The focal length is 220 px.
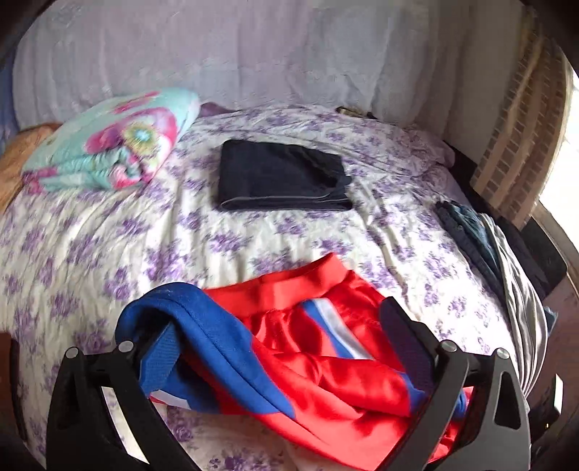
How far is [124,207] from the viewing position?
29.6 cm

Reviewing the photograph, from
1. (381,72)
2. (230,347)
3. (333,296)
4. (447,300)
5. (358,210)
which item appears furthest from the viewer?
(381,72)

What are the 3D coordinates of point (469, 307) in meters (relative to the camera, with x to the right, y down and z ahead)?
(0.344, 0.131, 0.301)

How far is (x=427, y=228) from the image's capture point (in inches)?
18.35

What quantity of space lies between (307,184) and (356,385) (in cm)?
35.5

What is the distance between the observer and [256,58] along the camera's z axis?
1.745 feet

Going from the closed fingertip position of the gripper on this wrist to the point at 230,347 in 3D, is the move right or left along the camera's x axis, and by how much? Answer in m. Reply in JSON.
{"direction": "left", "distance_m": 0.030}

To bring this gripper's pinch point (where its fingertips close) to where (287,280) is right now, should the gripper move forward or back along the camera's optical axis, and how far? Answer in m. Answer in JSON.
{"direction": "forward", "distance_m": 0.135}

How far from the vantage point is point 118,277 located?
0.21 meters

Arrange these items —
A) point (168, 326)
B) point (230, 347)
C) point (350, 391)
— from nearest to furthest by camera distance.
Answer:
point (168, 326) → point (230, 347) → point (350, 391)

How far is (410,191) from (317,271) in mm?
493

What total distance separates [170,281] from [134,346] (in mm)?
202

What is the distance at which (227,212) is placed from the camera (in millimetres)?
362

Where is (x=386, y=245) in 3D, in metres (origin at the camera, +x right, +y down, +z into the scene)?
(0.182, 0.015, 0.382)

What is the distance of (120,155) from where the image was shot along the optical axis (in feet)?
0.99

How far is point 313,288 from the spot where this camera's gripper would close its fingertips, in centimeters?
14.1

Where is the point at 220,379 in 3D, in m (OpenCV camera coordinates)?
(-0.035, 0.073, 0.096)

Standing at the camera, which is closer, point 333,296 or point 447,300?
point 333,296

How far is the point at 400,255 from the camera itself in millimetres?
369

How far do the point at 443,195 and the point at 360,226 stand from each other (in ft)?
1.50

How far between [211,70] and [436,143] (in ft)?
2.86

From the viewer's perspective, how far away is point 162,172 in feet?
1.25

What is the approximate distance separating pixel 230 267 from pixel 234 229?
73 mm

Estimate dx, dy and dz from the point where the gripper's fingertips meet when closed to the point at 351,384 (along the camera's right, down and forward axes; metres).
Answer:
(0.057, 0.097, 0.033)

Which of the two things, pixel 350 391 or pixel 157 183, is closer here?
pixel 350 391

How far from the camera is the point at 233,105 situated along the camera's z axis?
0.64 meters

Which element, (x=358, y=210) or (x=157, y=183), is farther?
(x=358, y=210)
